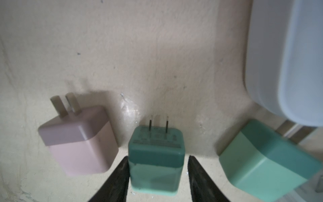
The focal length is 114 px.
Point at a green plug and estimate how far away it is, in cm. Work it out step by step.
Location: (155, 140)
Endpoints: (128, 157), (184, 157)
Span in pixels = 184 - 128 = 56 px
Real span: about 3.9 cm
Depth = focal length * real span / span in pixels = 114 * 3.9 / 56 = 7.9 cm
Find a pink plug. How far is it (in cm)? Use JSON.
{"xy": [78, 140], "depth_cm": 7.7}
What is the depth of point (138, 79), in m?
0.088
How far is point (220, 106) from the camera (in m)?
0.091
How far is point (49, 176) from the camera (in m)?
0.133
